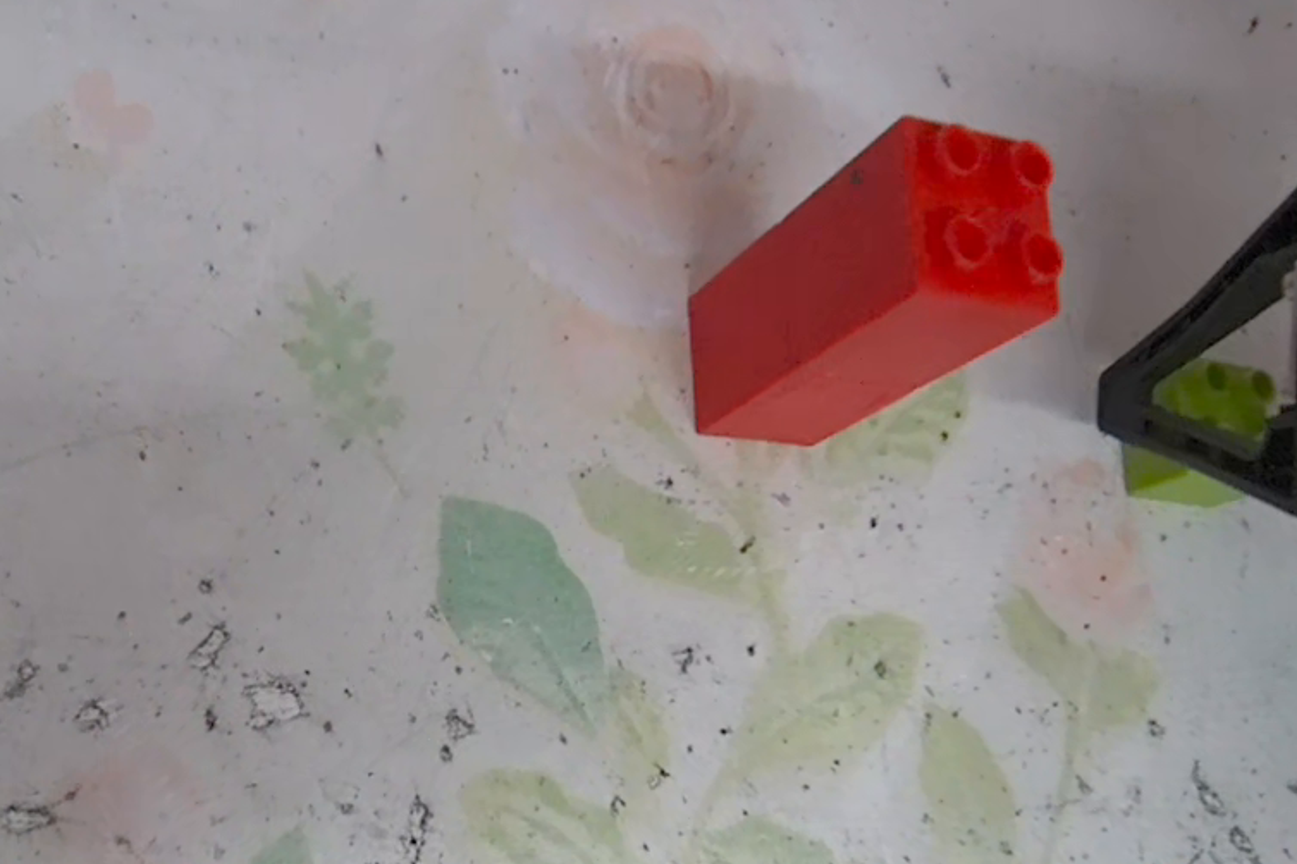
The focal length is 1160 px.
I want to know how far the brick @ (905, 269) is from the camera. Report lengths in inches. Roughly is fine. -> 8
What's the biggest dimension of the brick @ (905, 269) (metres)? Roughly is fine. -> 0.08
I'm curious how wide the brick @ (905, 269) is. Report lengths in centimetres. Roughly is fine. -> 4
